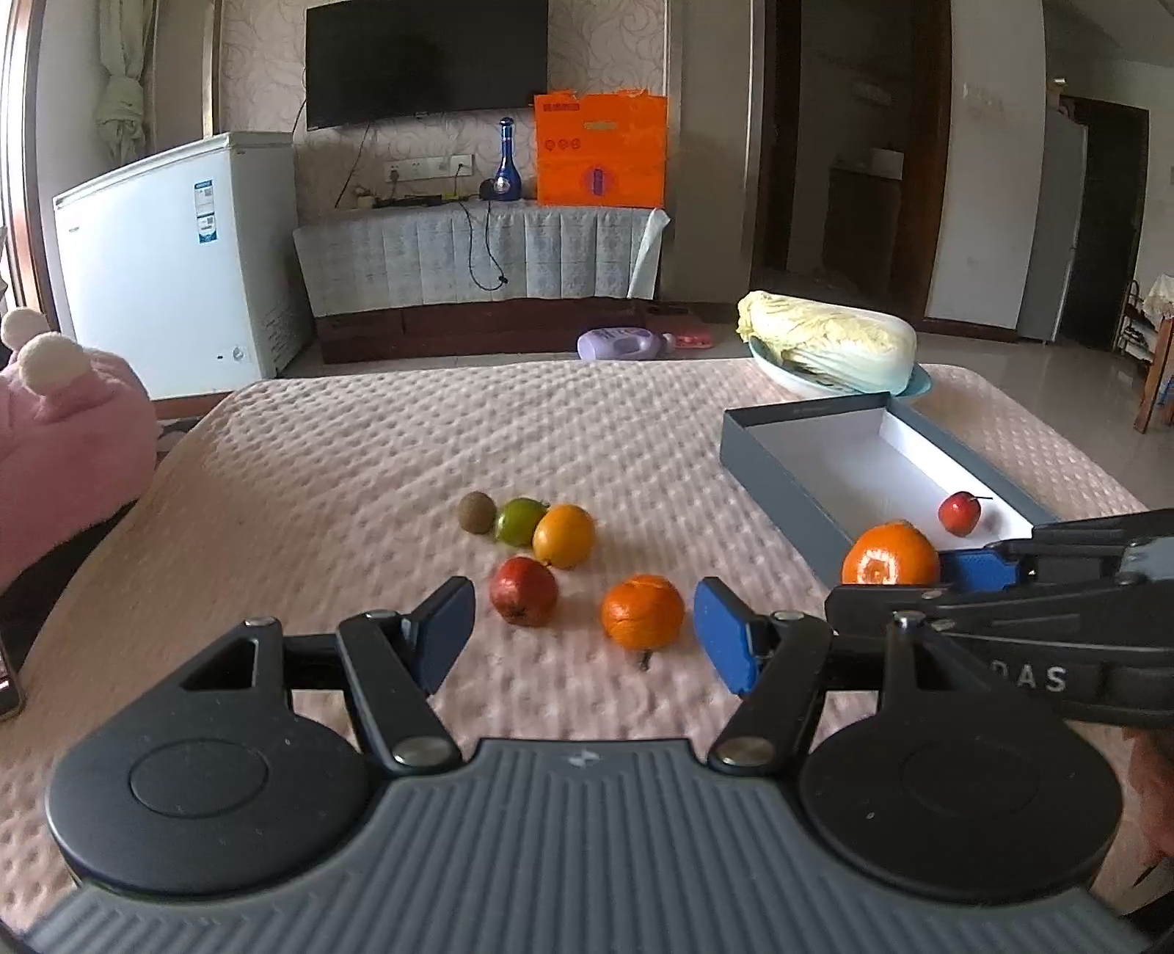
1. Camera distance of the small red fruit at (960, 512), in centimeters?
31.1 centimeters
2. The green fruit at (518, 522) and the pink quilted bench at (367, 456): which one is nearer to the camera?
the green fruit
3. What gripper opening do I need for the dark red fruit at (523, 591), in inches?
1.4 inches
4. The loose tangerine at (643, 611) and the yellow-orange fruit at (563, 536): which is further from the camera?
the yellow-orange fruit
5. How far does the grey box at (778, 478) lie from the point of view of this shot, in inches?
12.8 inches
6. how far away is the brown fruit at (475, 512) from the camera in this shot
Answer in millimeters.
326 millimeters
